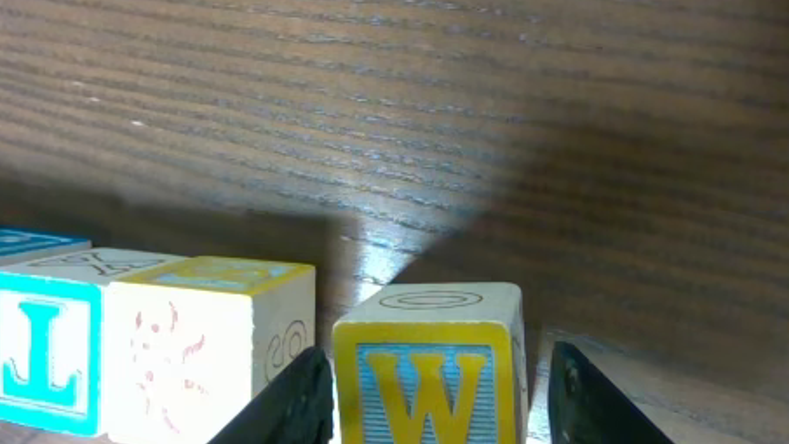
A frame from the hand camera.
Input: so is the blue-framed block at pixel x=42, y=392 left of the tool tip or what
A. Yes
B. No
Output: A
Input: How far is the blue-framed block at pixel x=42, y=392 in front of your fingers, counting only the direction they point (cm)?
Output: 0.9 centimetres.
